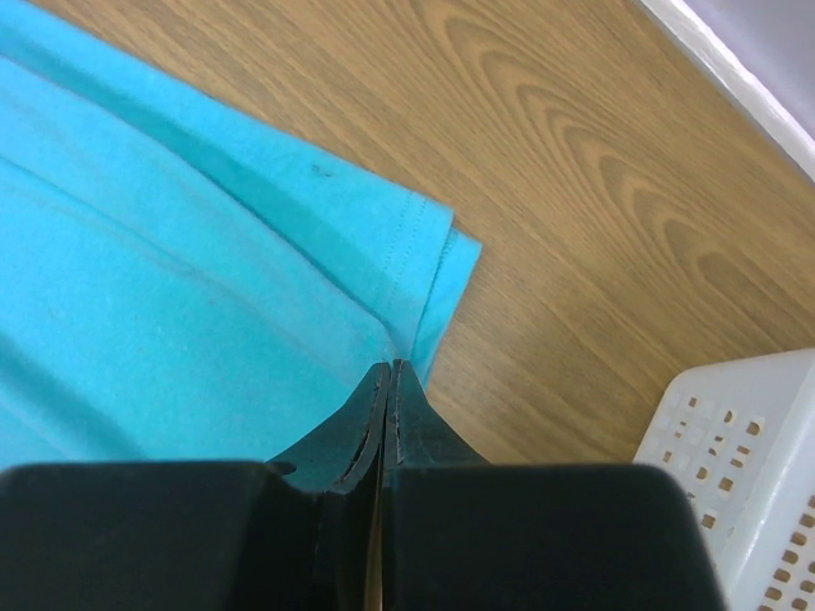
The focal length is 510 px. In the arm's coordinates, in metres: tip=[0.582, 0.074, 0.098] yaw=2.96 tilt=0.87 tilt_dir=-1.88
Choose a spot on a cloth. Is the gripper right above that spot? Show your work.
Cloth: pixel (208, 274)
Spot straight below the gripper: (377, 356)
Offset right in the image ≈ -0.066 m
Offset up in the image ≈ 0.035 m
Image right, in the arm's axes = (cos(yaw), sin(yaw)) = (cos(2.96), sin(2.96)) = (-0.984, 0.181)
Image up, in the arm's axes = (-sin(yaw), cos(yaw)) = (-0.181, -0.984)
Move = offset right × image right + offset up × image up = -0.066 × (-0.984, 0.181) + 0.035 × (-0.181, -0.984) = (0.059, -0.046) m
New position = tip + move = (0.582, 0.074) + (0.059, -0.046) = (0.641, 0.028) m
Length of the move = √(0.059² + (-0.046)²) = 0.075 m
Lined up (within 0.02 m)? 0.075 ≥ 0.02, so no
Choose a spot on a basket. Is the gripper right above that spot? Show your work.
Basket: pixel (731, 432)
Spot straight below the gripper: (377, 356)
Offset right in the image ≈ 0.109 m
Offset up in the image ≈ -0.022 m
Image right, in the arm's axes = (cos(yaw), sin(yaw)) = (cos(2.96), sin(2.96)) = (-0.984, 0.181)
Image up, in the arm's axes = (-sin(yaw), cos(yaw)) = (-0.181, -0.984)
Move = offset right × image right + offset up × image up = 0.109 × (-0.984, 0.181) + (-0.022) × (-0.181, -0.984) = (-0.103, 0.041) m
New position = tip + move = (0.582, 0.074) + (-0.103, 0.041) = (0.479, 0.115) m
Length of the move = √((-0.103)² + 0.041²) = 0.111 m
Lined up (within 0.02 m)? 0.111 ≥ 0.02, so no
